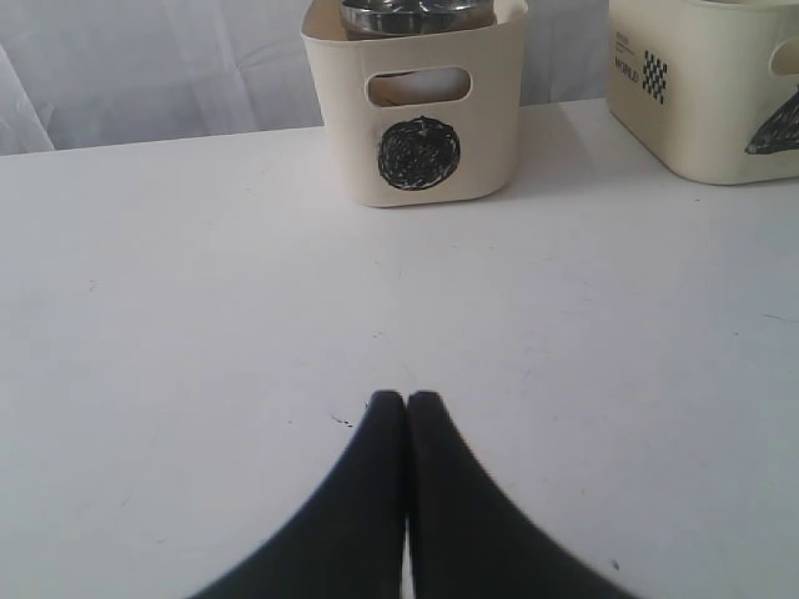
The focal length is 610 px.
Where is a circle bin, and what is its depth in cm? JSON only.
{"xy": [408, 146], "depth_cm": 48.6}
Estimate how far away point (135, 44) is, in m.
0.73
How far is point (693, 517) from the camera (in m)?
0.27
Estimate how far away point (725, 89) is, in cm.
44.9
